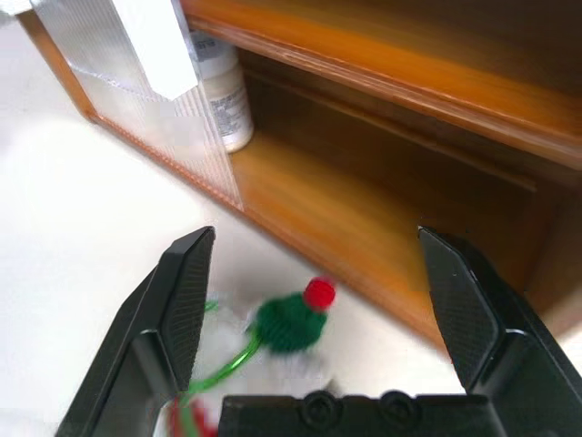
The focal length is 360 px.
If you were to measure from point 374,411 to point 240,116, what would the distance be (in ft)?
0.93

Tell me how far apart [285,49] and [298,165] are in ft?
0.55

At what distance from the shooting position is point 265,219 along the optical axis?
0.939 ft

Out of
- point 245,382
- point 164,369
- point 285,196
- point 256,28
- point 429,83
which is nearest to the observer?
point 164,369

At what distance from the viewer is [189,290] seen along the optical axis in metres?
0.09

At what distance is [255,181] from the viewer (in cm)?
30.9

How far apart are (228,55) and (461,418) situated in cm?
26.3

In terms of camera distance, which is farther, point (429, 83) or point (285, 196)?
point (285, 196)

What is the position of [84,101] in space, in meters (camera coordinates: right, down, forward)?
(-0.221, -0.127, 0.388)

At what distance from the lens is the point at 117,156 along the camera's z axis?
0.38 m

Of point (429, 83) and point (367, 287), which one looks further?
point (367, 287)

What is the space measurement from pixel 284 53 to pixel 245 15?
37 mm

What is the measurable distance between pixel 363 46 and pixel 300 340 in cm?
17.4

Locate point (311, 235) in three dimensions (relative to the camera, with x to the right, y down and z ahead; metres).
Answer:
(0.019, 0.013, 0.268)

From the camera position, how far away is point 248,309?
258 millimetres

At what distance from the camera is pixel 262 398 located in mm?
64

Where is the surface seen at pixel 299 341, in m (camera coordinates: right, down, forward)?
(0.009, 0.080, 0.231)

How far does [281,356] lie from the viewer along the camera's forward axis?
233 mm

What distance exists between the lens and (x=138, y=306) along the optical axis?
0.07m

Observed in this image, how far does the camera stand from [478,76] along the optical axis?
0.406ft

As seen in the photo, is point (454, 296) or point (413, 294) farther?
point (413, 294)

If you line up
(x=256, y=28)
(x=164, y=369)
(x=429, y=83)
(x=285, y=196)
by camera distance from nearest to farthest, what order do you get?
1. (x=164, y=369)
2. (x=429, y=83)
3. (x=256, y=28)
4. (x=285, y=196)

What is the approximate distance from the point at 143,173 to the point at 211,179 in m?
0.10
